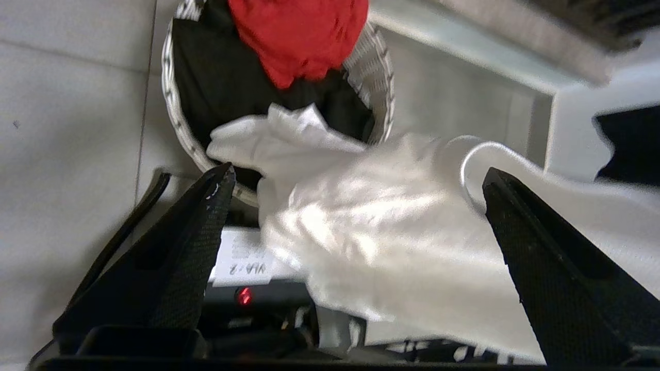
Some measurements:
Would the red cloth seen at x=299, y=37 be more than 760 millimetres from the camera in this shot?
no
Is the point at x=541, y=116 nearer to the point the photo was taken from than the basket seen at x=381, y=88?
no
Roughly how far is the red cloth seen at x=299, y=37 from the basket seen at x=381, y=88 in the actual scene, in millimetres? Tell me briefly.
I'd say 202 millimetres.
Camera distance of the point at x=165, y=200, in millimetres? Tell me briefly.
Depth: 743 millimetres.
